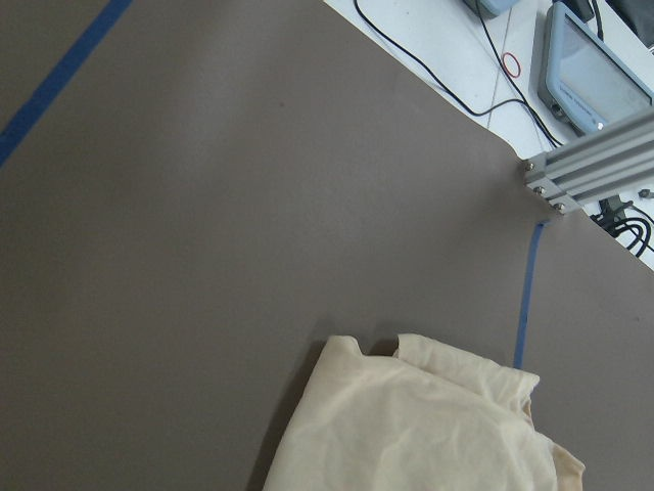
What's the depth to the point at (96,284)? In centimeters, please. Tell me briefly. I'd estimate 25.0 centimeters.
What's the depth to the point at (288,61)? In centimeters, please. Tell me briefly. I'd estimate 35.6 centimeters.
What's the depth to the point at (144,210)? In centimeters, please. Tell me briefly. I'd estimate 27.3 centimeters.
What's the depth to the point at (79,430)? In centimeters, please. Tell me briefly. I'd estimate 23.0 centimeters.
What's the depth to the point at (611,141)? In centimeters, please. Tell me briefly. I'd estimate 40.2 centimeters.
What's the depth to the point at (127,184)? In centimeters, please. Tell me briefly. I'd estimate 27.2 centimeters.
